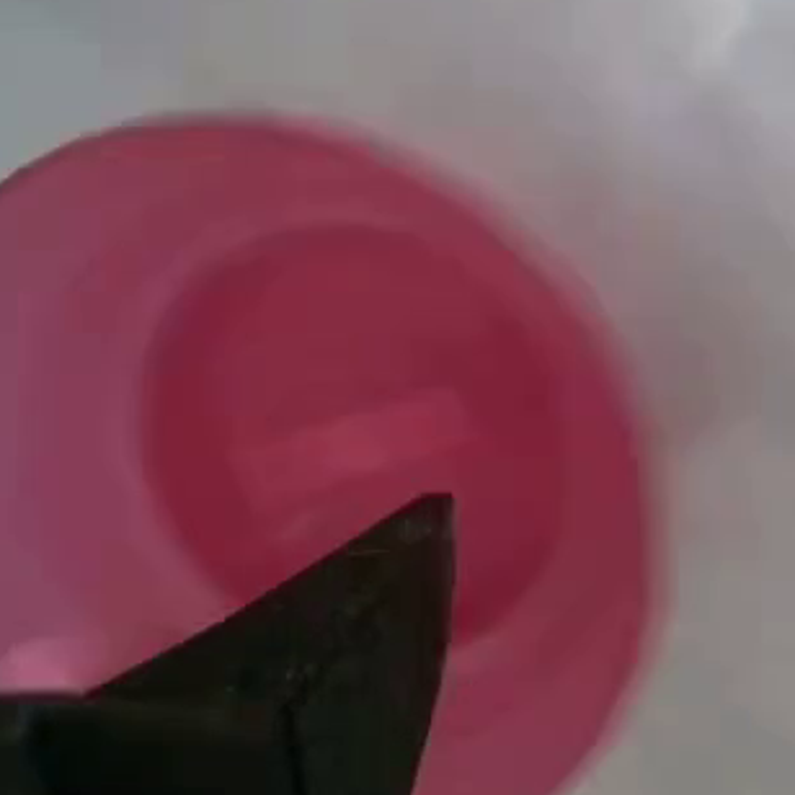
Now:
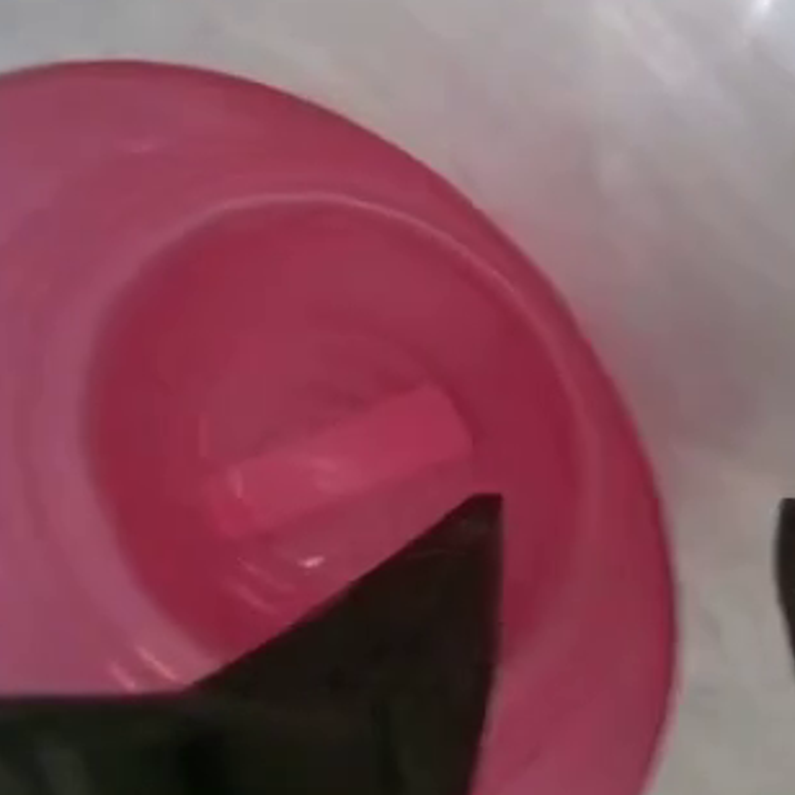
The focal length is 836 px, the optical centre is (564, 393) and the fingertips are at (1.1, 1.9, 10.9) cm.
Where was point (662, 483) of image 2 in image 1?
[658, 470]
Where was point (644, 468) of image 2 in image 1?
[642, 455]
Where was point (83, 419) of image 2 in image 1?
[137, 411]
